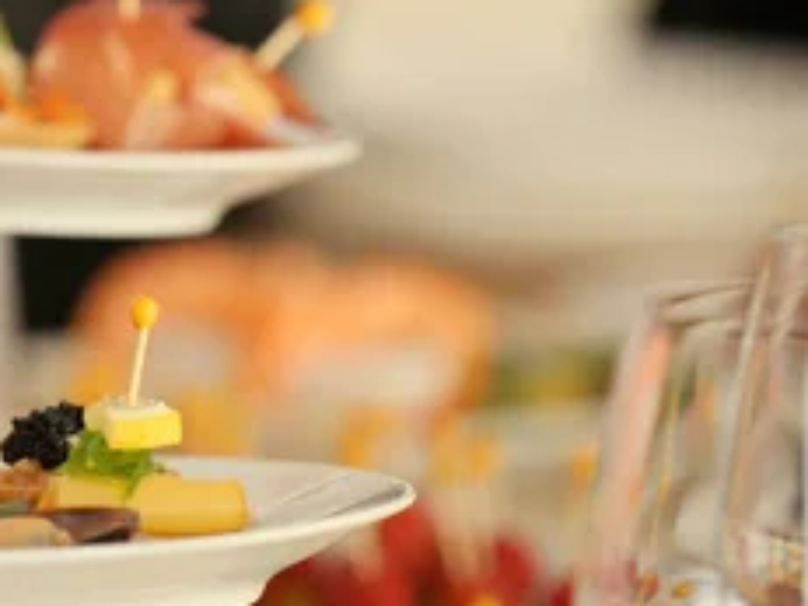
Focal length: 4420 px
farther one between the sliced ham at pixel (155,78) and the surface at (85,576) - the sliced ham at pixel (155,78)
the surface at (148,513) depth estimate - 102 cm
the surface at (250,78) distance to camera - 128 cm
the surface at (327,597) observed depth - 143 cm
